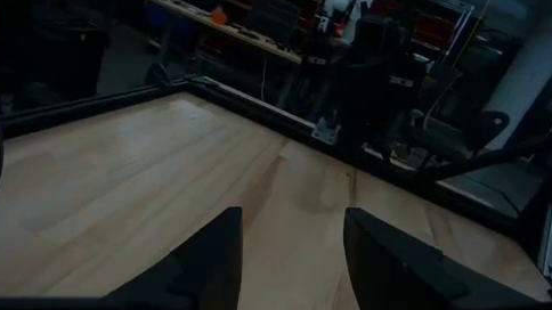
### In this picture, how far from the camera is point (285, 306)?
Approximately 32.6 cm

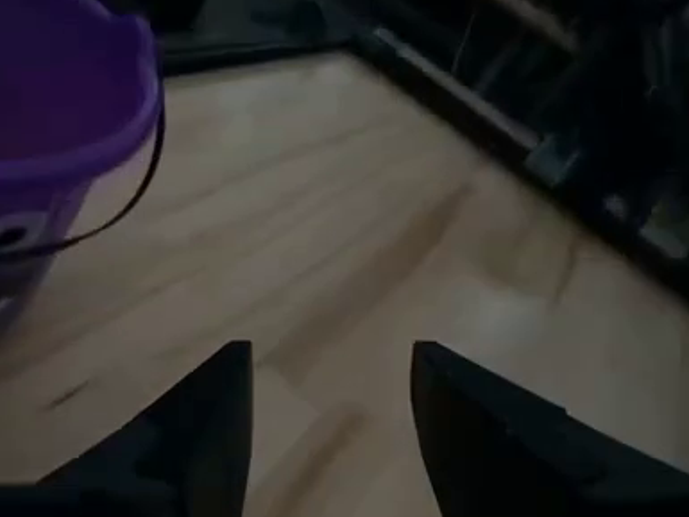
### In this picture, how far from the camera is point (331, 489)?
Approximately 29.8 cm

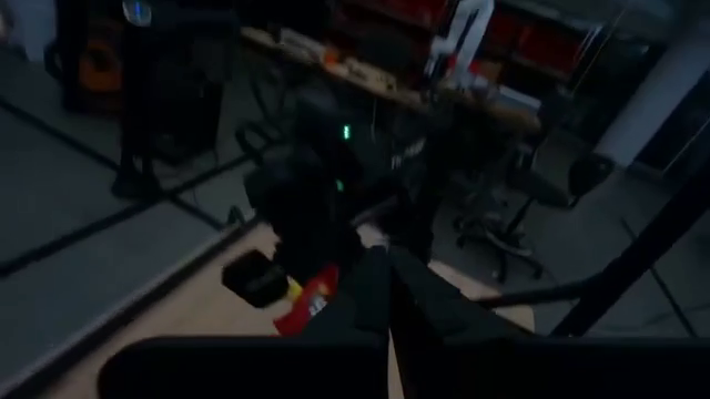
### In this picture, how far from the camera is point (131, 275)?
Approximately 159.7 cm

